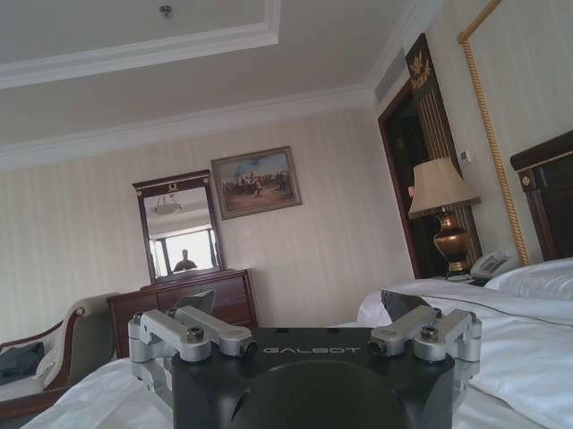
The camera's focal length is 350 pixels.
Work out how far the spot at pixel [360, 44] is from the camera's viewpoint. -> That's 289.5 cm.
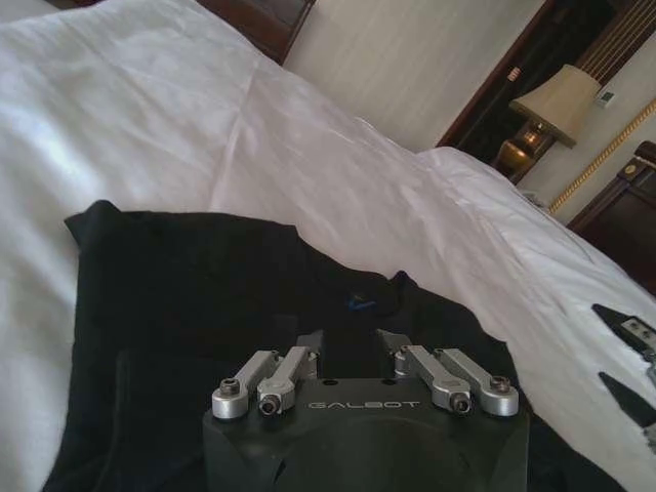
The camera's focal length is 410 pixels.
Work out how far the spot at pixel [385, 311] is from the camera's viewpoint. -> That's 43.0 cm.
